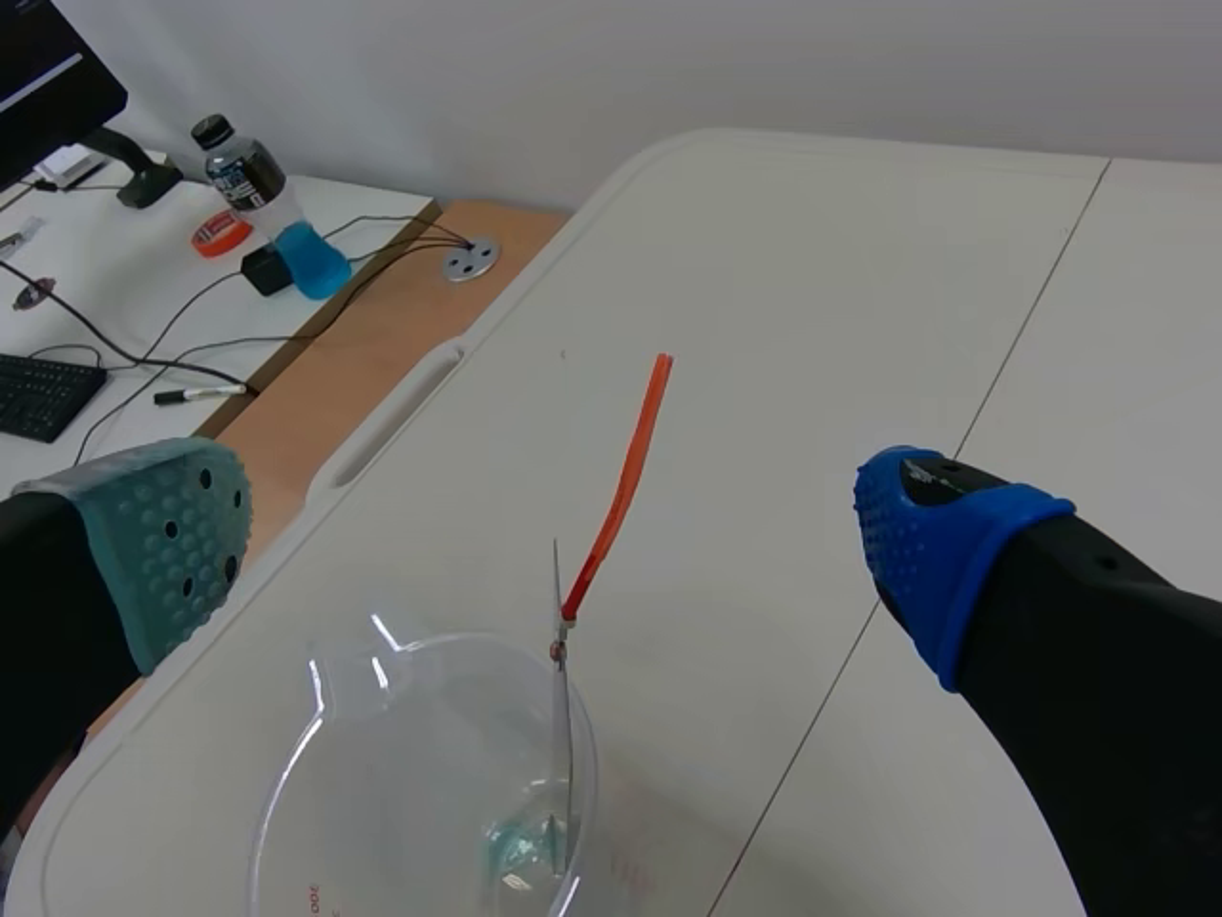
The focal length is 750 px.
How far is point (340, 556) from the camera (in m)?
0.359
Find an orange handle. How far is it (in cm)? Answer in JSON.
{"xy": [638, 447], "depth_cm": 34.3}
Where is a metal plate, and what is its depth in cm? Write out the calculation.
Pixel: (464, 266)
Edges: (447, 276), (496, 243)
Size in pixels = sqrt((496 - 447)^2 + (276 - 243)^2) = 59 px
Real size: about 7.0 cm
Distance = focal length * real size / size in pixels = 750 * 7.0 / 59 = 89.0 cm
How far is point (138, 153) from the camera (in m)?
1.294
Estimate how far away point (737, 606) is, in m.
0.288
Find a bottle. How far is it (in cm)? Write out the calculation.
Pixel: (239, 167)
Edges: (248, 222), (291, 187)
Size in pixels = sqrt((291 - 248)^2 + (222 - 187)^2) = 55 px
Real size: about 6.3 cm
Distance = focal length * real size / size in pixels = 750 * 6.3 / 55 = 85.9 cm
